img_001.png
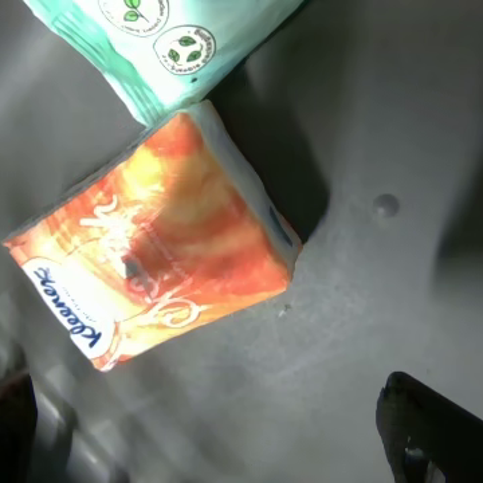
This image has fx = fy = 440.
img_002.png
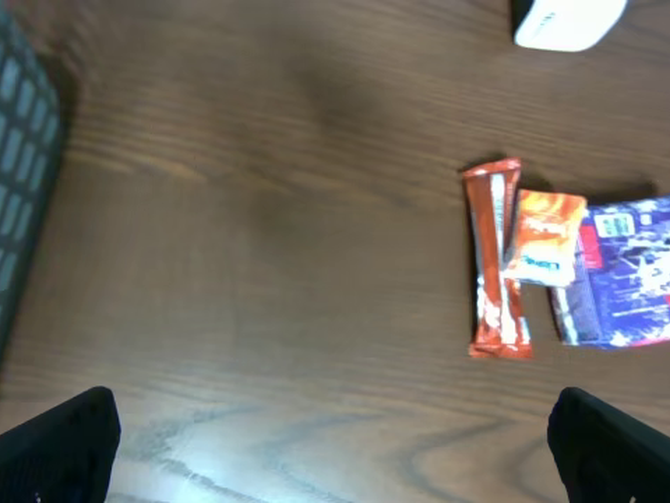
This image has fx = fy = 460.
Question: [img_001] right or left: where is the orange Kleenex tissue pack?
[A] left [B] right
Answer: A

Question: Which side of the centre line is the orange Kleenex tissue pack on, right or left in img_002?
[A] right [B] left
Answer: A

